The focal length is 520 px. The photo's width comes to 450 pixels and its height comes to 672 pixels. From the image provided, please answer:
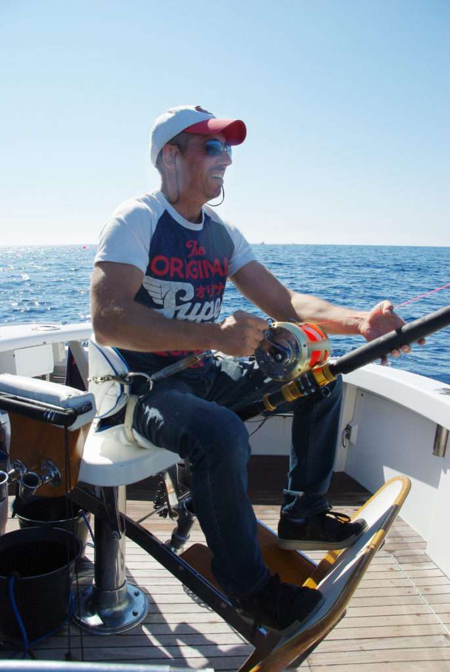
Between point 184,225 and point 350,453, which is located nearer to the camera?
point 184,225

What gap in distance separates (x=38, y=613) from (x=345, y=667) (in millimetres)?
1018

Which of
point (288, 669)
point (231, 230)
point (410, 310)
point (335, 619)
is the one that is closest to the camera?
point (335, 619)

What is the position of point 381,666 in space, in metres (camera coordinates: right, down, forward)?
(0.52, 1.09, 1.70)

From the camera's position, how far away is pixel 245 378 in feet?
6.55

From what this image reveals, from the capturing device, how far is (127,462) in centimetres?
156

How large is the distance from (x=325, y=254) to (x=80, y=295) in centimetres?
3211

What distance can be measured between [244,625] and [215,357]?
97 centimetres

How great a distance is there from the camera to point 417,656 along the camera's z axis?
1750mm

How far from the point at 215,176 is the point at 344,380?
5.20ft

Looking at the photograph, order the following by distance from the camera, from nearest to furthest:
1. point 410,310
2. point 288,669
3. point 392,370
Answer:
point 288,669 → point 392,370 → point 410,310

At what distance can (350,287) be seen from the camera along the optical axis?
1291cm

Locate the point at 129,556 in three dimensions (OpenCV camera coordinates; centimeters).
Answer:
(-42, 98, 229)

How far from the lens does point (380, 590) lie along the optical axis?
6.90 feet

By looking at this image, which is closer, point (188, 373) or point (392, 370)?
point (188, 373)

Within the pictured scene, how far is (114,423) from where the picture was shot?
182 centimetres

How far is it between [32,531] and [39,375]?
1539mm

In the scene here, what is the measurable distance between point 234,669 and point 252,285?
1412 mm

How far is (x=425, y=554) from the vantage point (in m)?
2.37

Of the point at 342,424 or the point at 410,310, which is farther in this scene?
the point at 410,310

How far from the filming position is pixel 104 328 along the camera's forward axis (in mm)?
1578

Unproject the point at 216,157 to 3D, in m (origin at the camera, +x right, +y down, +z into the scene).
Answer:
(-0.03, -0.65, 1.86)

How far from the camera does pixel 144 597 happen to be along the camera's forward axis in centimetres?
198
